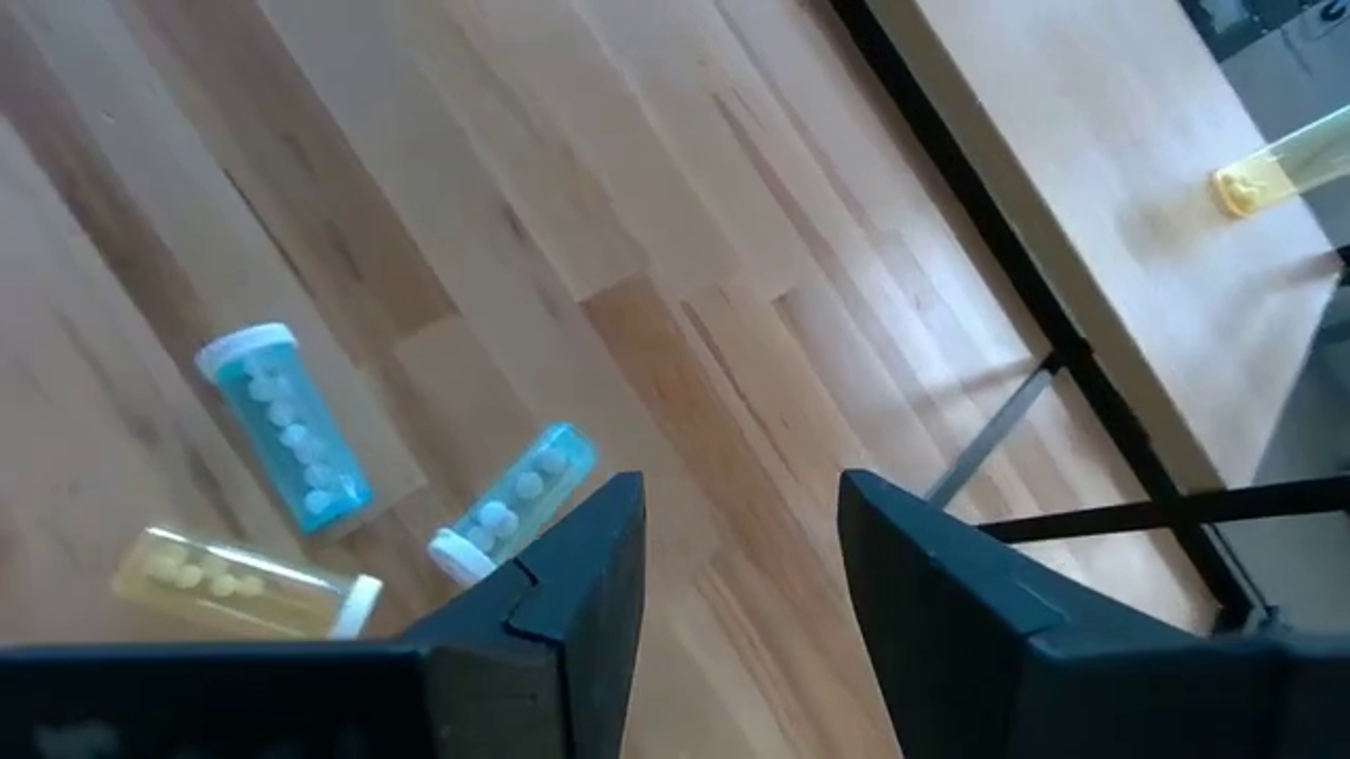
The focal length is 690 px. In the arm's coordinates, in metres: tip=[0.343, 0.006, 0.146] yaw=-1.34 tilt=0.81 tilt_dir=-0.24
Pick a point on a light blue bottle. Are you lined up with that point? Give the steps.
Light blue bottle: pixel (249, 361)
Going straight down, the gripper lands at: (528, 565)
Gap right in the image ≈ -0.096 m
Gap up in the image ≈ 0.056 m
Image right, in the arm's axes = (cos(yaw), sin(yaw)) = (cos(-1.34), sin(-1.34)) = (0.229, -0.973)
Image up, in the arm's axes = (-sin(yaw), cos(yaw)) = (0.973, 0.229)
Move = gap right × image right + gap up × image up = -0.096 × (0.229, -0.973) + 0.056 × (0.973, 0.229) = (0.033, 0.106) m
Target = tip + move = (0.343, 0.006) + (0.033, 0.106) = (0.376, 0.112) m
Length of the move = √(0.033² + 0.106²) = 0.111 m
Lined up (within 0.02 m)? 0.111 ≥ 0.02, so no
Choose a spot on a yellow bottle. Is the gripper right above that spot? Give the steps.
Yellow bottle: pixel (256, 597)
Going straight down, the gripper lands at: (528, 565)
Gap right in the image ≈ -0.082 m
Gap up in the image ≈ -0.014 m
Image right, in the arm's axes = (cos(yaw), sin(yaw)) = (cos(-1.34), sin(-1.34)) = (0.229, -0.973)
Image up, in the arm's axes = (-sin(yaw), cos(yaw)) = (0.973, 0.229)
Move = gap right × image right + gap up × image up = -0.082 × (0.229, -0.973) + (-0.014) × (0.973, 0.229) = (-0.032, 0.077) m
Target = tip + move = (0.343, 0.006) + (-0.032, 0.077) = (0.311, 0.083) m
Length of the move = √((-0.032)² + 0.077²) = 0.083 m
Lined up (within 0.02 m)? 0.083 ≥ 0.02, so no
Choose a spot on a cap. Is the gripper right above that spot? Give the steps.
Cap: pixel (456, 555)
Going straight down, the gripper lands at: (528, 565)
Gap right in the image ≈ -0.028 m
Gap up in the image ≈ 0.000 m
Image right, in the arm's axes = (cos(yaw), sin(yaw)) = (cos(-1.34), sin(-1.34)) = (0.229, -0.973)
Image up, in the arm's axes = (-sin(yaw), cos(yaw)) = (0.973, 0.229)
Move = gap right × image right + gap up × image up = -0.028 × (0.229, -0.973) + 0.000 × (0.973, 0.229) = (-0.006, 0.027) m
Target = tip + move = (0.343, 0.006) + (-0.006, 0.027) = (0.337, 0.033) m
Length of the move = √((-0.006)² + 0.027²) = 0.028 m
Lined up (within 0.02 m)? 0.028 ≥ 0.02, so no
